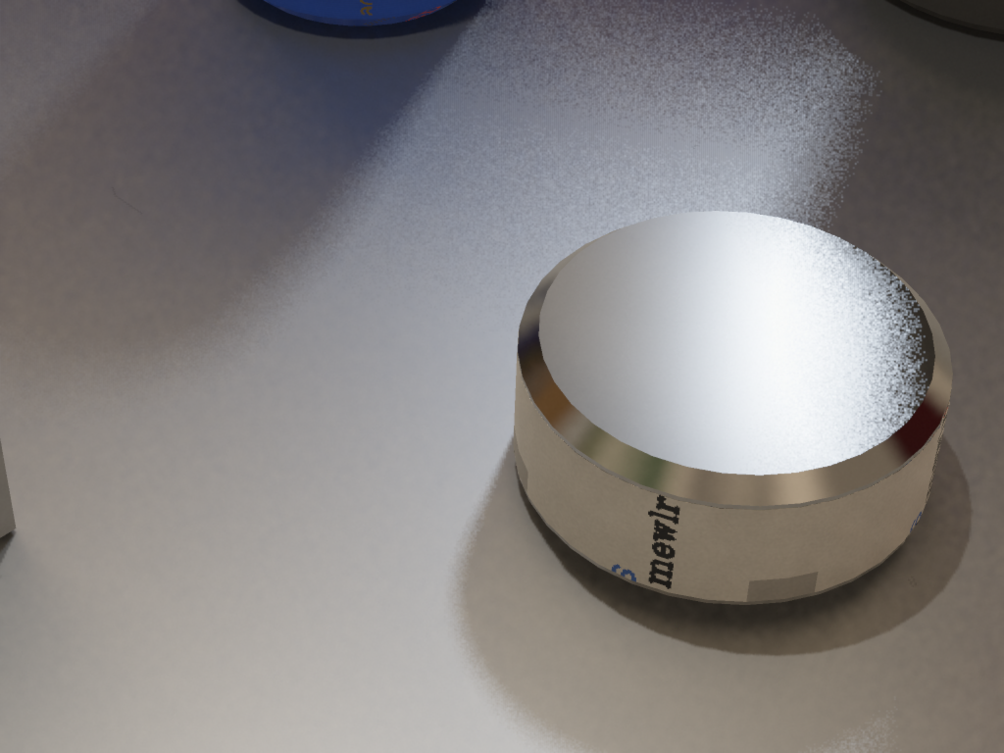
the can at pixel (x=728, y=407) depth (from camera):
424 millimeters
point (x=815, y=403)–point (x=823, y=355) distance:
14 millimeters
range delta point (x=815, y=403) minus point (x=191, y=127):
-117 millimeters
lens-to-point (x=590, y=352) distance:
434 millimeters
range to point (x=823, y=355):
435 millimeters
